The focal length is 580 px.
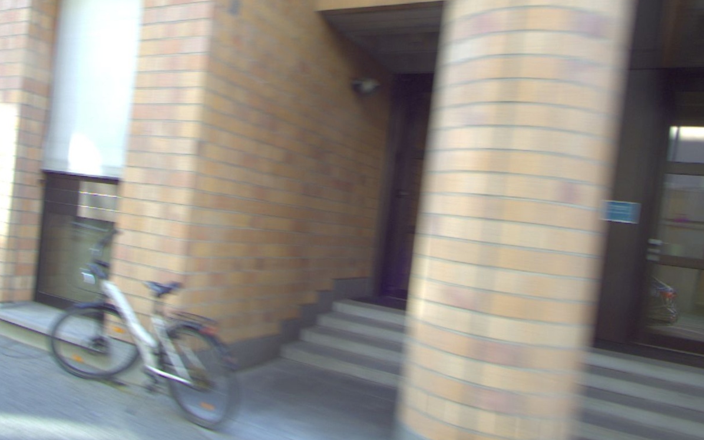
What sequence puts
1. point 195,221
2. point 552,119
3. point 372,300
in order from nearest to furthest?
point 552,119 → point 195,221 → point 372,300

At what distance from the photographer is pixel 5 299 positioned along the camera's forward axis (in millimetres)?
5293

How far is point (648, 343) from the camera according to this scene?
693 cm

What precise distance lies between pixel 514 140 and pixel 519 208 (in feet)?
1.17

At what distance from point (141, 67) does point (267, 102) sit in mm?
1131

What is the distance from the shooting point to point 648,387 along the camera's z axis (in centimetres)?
532

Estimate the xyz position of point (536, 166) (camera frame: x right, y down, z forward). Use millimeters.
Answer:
(975, -271, 3259)

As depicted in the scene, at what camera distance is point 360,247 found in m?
7.48

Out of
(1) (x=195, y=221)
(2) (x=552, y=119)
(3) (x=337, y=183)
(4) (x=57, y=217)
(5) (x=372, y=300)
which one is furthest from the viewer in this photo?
(5) (x=372, y=300)

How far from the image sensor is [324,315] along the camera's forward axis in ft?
21.6

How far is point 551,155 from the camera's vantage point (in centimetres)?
325

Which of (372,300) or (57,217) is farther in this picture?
(372,300)

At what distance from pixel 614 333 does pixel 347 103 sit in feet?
12.4

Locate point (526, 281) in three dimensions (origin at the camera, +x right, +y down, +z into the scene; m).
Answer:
(0.93, 0.32, 3.27)

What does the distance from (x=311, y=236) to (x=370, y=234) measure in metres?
1.60

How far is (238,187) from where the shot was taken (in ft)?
16.1

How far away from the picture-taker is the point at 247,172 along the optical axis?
503 centimetres

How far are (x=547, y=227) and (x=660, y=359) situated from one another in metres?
3.64

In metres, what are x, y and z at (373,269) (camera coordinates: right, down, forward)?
(0.27, 0.64, 7.84)

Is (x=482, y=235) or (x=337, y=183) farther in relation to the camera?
(x=337, y=183)

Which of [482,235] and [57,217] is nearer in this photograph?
[482,235]

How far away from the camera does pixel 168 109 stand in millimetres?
4459

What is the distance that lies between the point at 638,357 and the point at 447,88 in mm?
3742
